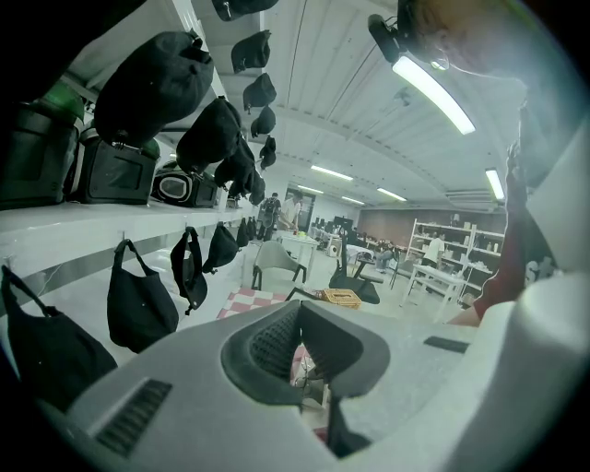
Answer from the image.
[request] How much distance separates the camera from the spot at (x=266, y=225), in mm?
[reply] 4345mm.
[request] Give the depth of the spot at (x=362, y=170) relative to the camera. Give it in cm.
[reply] 347.9cm.
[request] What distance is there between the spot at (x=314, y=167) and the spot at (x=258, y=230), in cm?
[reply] 271.5cm.
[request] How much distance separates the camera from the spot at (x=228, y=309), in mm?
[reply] 506mm.
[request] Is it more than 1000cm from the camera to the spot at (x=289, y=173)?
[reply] No.
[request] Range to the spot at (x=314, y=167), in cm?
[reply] 326.7cm.
